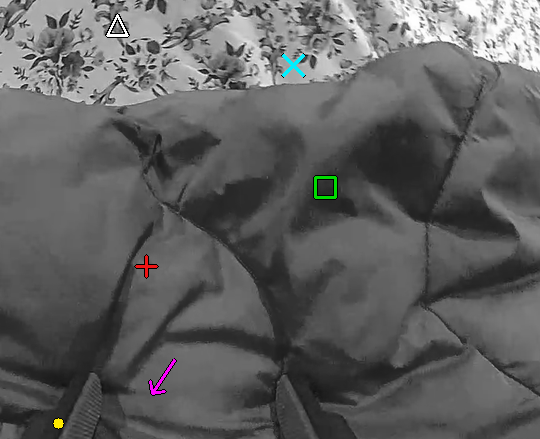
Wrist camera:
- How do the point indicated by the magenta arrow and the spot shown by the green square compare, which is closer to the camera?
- the point indicated by the magenta arrow
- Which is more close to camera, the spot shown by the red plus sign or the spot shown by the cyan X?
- the spot shown by the red plus sign
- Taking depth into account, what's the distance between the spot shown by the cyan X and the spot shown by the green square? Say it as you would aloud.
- twenty-five centimetres
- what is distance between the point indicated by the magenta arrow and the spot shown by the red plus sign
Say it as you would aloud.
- four centimetres
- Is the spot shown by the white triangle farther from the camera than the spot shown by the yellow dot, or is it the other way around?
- the spot shown by the white triangle
